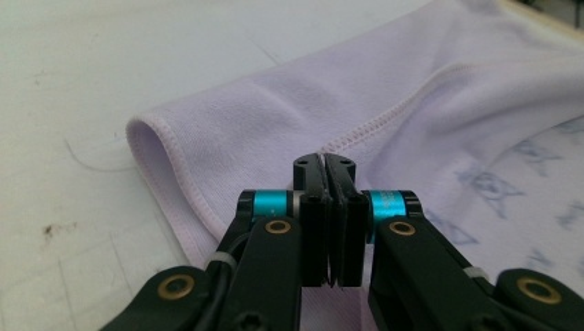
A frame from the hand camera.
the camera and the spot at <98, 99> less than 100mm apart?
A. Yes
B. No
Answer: B
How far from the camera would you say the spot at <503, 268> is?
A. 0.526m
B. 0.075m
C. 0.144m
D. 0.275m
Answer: C
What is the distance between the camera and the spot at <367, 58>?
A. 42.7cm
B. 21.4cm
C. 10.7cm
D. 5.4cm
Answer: B
